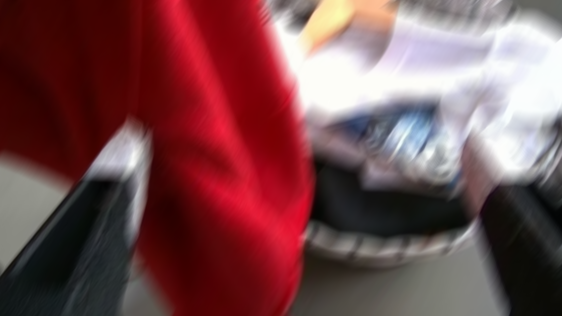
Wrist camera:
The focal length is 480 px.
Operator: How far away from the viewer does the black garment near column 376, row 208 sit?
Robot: Around 20.0 inches.
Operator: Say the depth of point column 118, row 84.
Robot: Around 4.4 inches.
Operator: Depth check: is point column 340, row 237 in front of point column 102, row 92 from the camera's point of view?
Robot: No.
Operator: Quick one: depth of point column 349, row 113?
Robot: Around 20.1 inches.
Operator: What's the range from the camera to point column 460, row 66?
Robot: Around 21.0 inches.
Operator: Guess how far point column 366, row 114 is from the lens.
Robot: Around 20.0 inches.
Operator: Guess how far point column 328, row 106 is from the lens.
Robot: Around 20.4 inches.
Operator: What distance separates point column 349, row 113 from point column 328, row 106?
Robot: Around 1.0 inches.
